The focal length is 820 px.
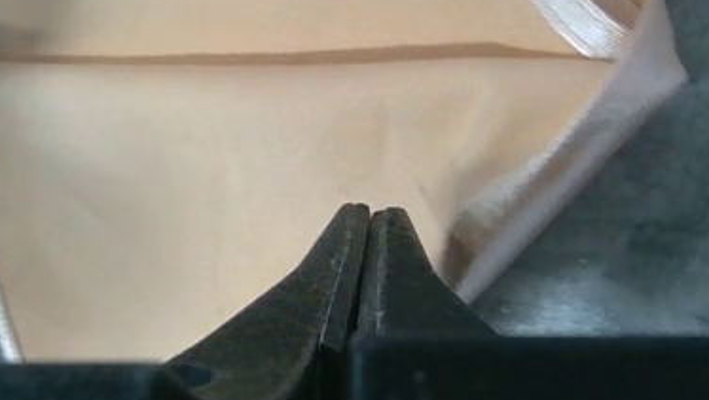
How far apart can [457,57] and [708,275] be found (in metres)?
0.065

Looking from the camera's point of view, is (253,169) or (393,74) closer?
(393,74)

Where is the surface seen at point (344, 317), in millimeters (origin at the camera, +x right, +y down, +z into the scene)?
(-1, 13, 95)

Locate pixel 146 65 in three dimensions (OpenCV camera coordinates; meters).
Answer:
(-0.061, -0.040, 0.246)

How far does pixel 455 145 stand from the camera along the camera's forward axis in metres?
0.170

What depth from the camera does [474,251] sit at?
0.535 ft

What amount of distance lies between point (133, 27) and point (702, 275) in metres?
0.183

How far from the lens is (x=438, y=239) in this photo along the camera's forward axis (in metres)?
0.174

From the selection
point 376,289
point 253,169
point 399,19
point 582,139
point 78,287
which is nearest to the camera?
point 376,289

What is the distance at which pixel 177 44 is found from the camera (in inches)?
9.40

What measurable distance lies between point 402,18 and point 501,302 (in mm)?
65

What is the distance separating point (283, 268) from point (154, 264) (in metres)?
0.056

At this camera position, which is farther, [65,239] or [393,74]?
[65,239]

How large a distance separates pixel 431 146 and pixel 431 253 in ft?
0.074

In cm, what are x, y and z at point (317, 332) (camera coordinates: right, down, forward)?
(-0.4, 1.4, 8.9)

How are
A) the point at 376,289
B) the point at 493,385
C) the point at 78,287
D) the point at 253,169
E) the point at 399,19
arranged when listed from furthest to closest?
the point at 78,287, the point at 253,169, the point at 399,19, the point at 376,289, the point at 493,385

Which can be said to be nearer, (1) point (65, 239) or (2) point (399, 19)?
(2) point (399, 19)

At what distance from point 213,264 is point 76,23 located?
4.09 inches

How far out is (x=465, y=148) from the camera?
0.551 feet

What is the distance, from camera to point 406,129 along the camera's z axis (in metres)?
0.180

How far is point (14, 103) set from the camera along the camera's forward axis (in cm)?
30.3

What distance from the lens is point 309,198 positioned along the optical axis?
7.99 inches

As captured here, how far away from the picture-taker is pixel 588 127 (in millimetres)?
145
